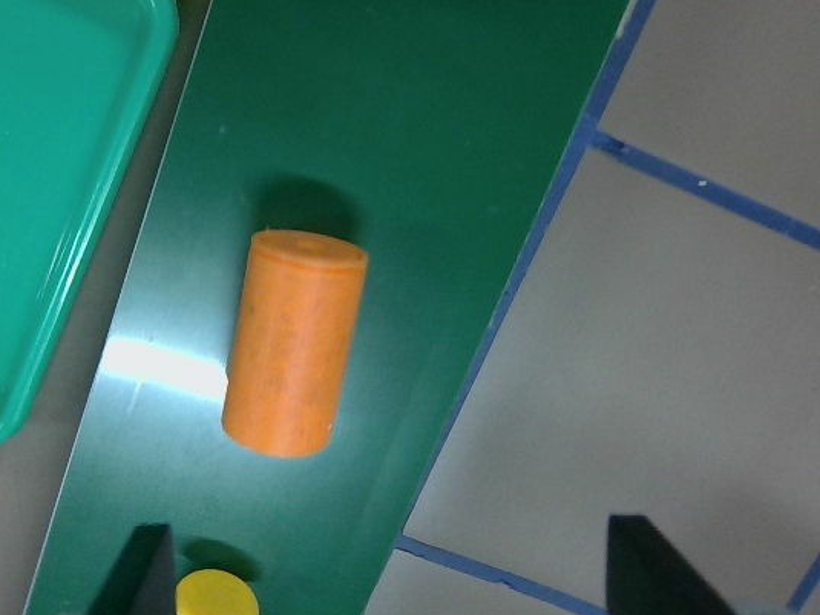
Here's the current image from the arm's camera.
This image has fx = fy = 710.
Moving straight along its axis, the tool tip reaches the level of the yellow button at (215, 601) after 0.145 meters.
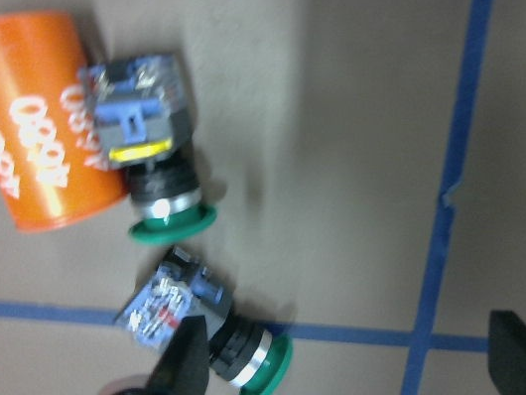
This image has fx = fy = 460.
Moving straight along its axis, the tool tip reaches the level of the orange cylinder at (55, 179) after 0.022 meters.
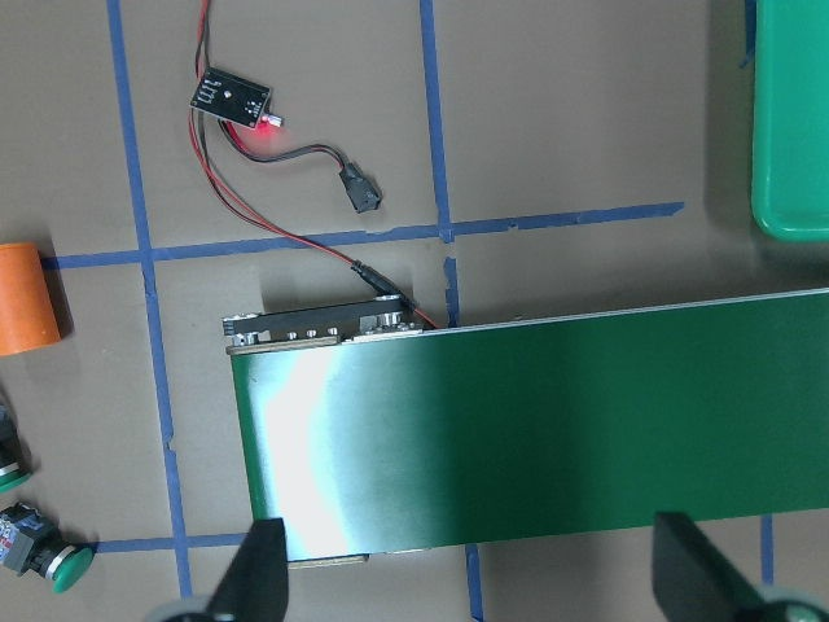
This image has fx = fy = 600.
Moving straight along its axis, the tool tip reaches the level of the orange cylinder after 0.289 meters.
